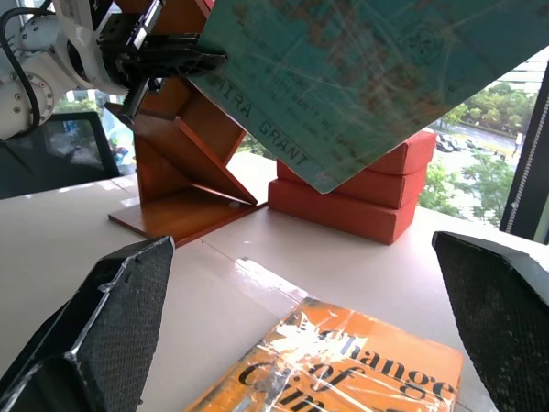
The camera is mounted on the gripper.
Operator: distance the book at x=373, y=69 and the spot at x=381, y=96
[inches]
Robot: Approximately 0.9 in
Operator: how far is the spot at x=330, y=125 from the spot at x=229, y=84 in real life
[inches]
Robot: Approximately 3.9 in
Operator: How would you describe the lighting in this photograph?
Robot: Bright daylight enters through the windows in the background, leaving the outdoor view partly overexposed.
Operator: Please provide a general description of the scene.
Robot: The scene shows a pale tabletop near large windows, with an orange book lying in the foreground between two black gripper fingers. A robotic arm at the upper left is beside a worn green book that is held or suspended above the table. Behind these are a reddish-brown wooden stand and a stack of red box-like objects, with trees visible outside.
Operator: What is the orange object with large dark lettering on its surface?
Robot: A book
